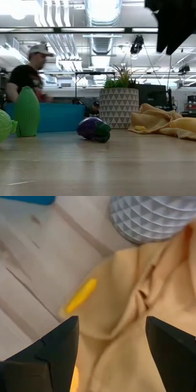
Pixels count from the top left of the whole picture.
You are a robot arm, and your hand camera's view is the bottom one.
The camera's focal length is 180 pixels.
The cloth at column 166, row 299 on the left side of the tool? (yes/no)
no
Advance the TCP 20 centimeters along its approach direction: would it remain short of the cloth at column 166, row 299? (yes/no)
no
